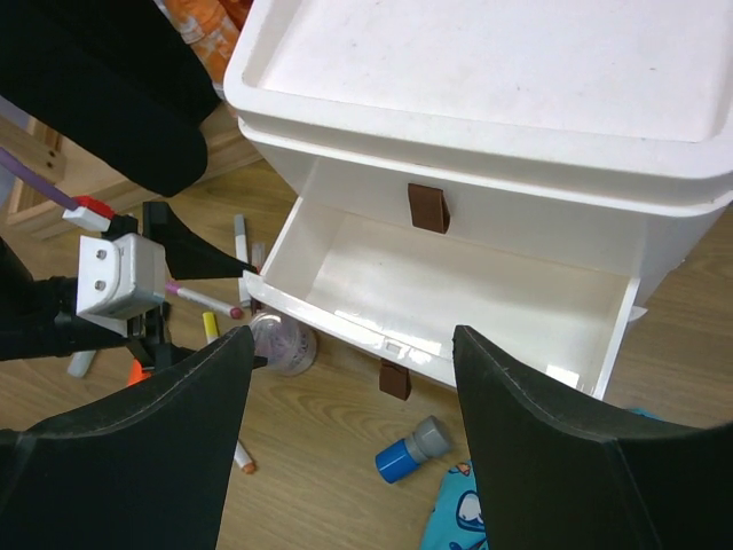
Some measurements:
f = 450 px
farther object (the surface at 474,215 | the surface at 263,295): The surface at 263,295
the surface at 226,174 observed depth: 0.60 m
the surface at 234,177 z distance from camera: 0.59 m
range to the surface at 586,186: 0.19 m
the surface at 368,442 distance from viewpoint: 0.42 m
